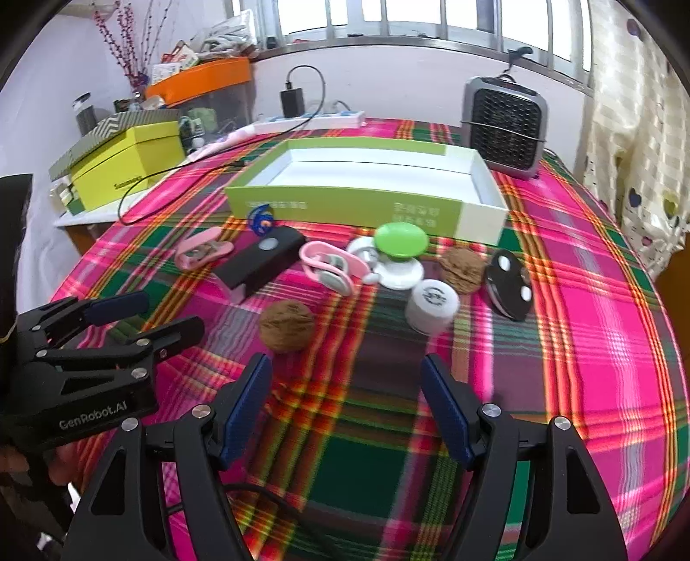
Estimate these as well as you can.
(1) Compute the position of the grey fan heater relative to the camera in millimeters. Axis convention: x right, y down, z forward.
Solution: [196, -212, 228]
